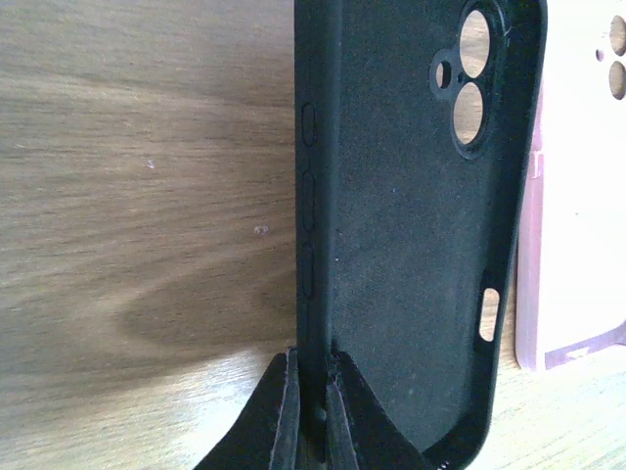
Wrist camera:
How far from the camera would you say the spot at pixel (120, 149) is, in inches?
about 3.5 in

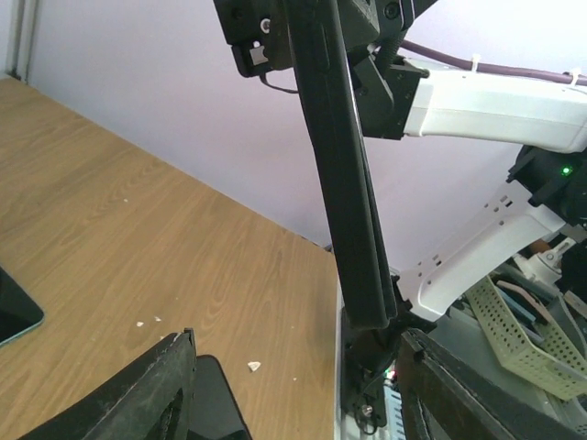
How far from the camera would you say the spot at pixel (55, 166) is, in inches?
about 21.1 in

